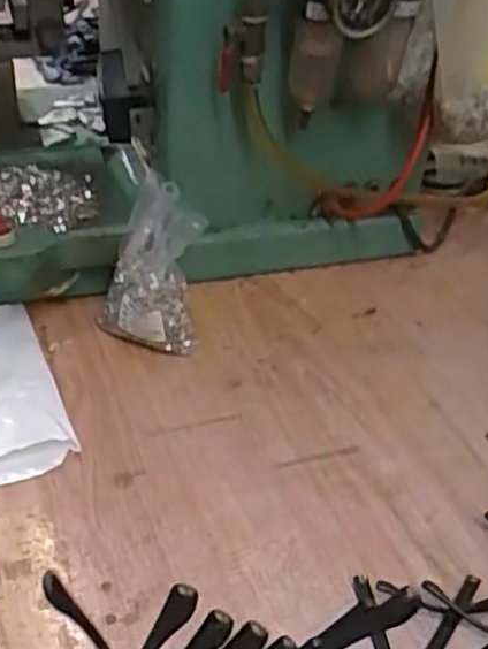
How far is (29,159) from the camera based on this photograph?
692 millimetres

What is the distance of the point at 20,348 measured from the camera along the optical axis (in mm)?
587

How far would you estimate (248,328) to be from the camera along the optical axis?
63.6 centimetres

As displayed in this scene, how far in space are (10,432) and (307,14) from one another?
0.33 m

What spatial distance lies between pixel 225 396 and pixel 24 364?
5.73 inches

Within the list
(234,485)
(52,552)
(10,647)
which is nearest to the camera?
(10,647)

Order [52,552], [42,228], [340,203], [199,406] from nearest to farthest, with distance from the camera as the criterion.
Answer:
[52,552] → [199,406] → [42,228] → [340,203]

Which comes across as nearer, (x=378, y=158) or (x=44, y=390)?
(x=44, y=390)

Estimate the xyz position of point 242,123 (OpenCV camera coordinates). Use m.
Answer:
(-0.003, -0.140, 0.597)

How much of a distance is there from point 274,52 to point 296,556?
1.082 ft

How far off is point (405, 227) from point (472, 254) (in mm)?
80

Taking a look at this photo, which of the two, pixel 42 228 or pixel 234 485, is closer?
pixel 234 485

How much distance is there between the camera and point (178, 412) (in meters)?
0.55

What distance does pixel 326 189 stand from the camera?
0.68m

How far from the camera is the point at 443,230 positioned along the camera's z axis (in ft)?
2.54

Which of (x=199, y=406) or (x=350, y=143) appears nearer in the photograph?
(x=199, y=406)

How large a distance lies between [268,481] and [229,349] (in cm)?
13.5

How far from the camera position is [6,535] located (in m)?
0.46

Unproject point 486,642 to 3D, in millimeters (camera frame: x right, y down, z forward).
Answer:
(132, 173, 425)

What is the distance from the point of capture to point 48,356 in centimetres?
59.6

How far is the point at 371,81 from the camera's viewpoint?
1.956ft

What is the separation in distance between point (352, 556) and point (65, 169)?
422 mm

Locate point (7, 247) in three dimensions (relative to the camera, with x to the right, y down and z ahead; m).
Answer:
(-0.168, -0.053, 0.571)
